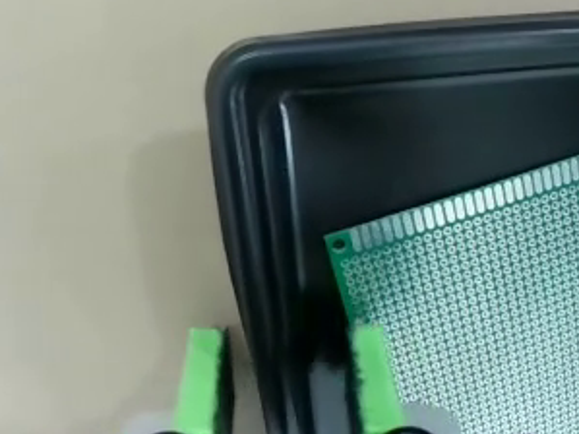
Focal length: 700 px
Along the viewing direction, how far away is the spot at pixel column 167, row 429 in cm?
11.6 centimetres
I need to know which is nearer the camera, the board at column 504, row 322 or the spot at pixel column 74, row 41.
The spot at pixel column 74, row 41
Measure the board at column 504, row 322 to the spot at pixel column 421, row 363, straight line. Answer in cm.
2.3 centimetres
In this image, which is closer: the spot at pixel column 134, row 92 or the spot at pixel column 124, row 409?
The spot at pixel column 134, row 92
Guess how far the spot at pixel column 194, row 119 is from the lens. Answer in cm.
14.9 centimetres
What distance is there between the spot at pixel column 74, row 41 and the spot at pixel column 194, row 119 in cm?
3.1 centimetres
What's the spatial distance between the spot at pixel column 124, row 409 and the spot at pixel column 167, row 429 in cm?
6.3 centimetres
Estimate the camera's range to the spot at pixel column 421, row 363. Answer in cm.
16.4 centimetres
